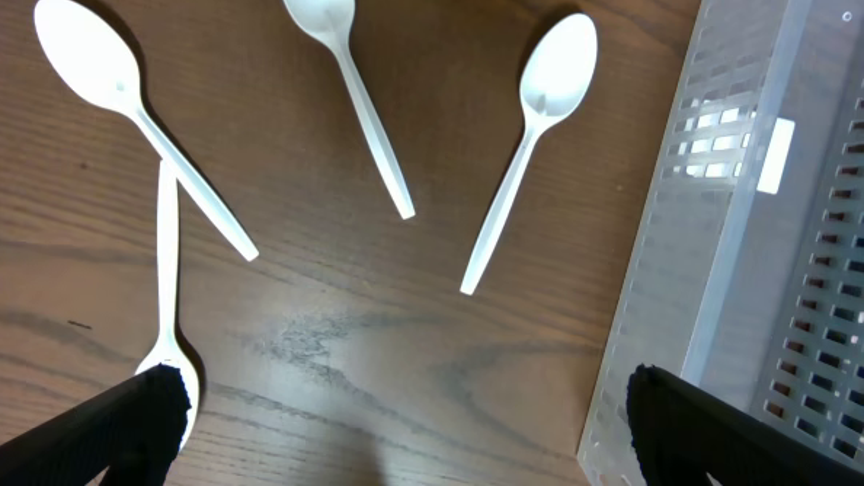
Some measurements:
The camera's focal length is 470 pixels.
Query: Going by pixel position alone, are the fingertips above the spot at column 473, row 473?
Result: Yes.
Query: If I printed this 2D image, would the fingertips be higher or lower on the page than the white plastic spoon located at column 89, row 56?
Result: In the 2D image, the fingertips appear lower than the white plastic spoon located at column 89, row 56.
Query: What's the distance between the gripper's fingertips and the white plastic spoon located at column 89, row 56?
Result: About 256 mm straight-line.
